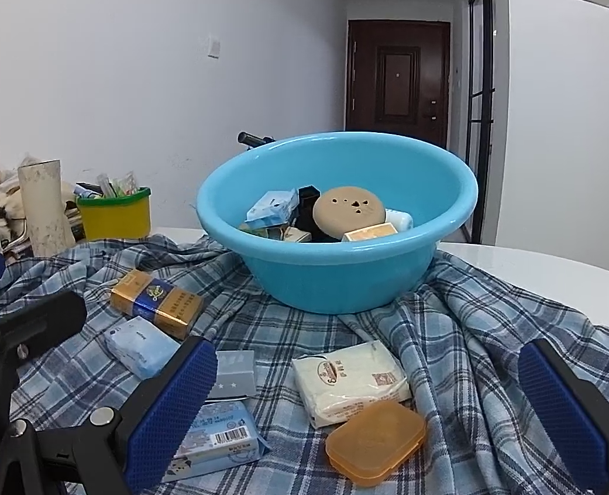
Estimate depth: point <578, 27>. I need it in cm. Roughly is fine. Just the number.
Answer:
103
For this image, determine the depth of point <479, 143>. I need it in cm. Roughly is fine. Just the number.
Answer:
240
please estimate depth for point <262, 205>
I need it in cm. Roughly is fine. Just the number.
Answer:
41
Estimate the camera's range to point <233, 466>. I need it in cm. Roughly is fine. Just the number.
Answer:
19
